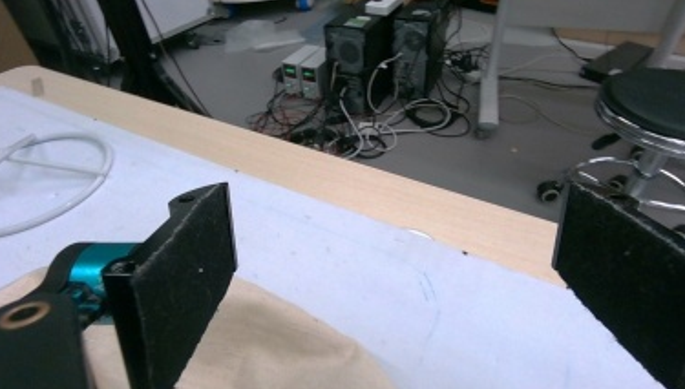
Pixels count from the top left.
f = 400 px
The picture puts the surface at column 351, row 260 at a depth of 0.27 m.
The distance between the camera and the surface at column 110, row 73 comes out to 1.93 m.
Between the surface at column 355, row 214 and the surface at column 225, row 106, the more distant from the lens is the surface at column 225, row 106.
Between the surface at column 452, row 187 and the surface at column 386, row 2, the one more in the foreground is the surface at column 452, row 187.
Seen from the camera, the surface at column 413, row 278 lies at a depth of 0.25 m.
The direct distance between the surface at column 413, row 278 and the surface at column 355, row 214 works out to 0.07 m.
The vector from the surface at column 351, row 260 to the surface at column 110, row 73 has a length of 2.10 m.
